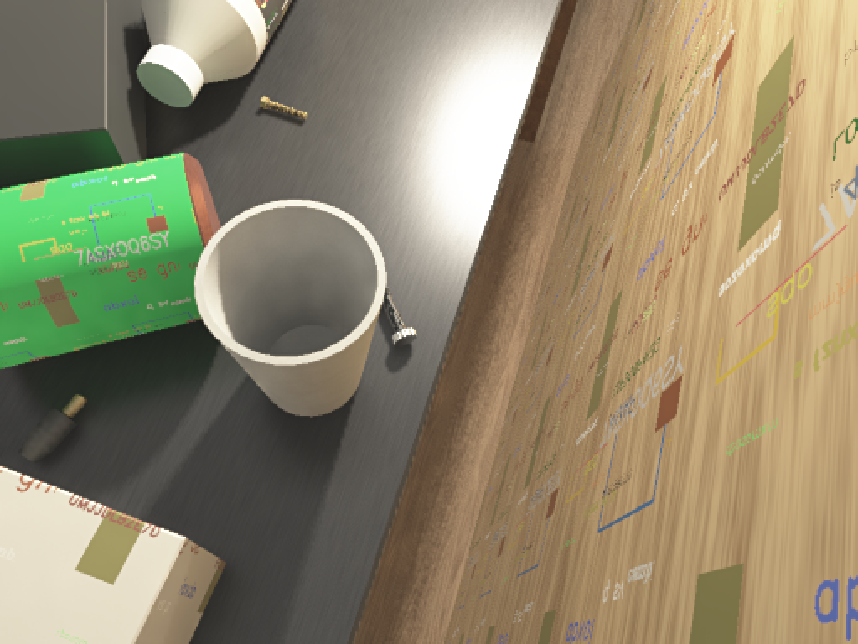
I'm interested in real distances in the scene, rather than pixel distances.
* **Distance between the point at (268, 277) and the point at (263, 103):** 0.147m
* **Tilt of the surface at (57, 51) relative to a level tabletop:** 0 deg
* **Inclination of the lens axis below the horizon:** 64 deg
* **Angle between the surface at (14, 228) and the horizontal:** 5 deg
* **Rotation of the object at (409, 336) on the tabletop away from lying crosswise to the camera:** 67 deg
